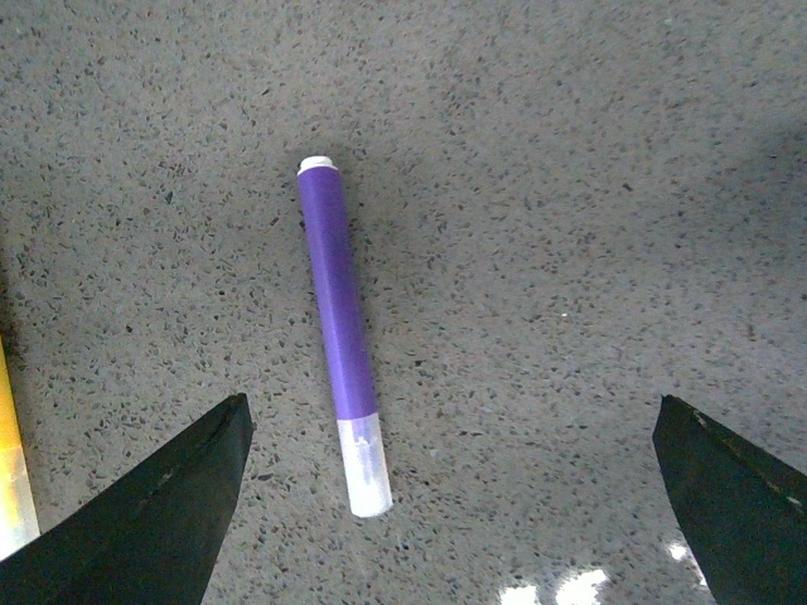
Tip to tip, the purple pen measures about thirteen centimetres.
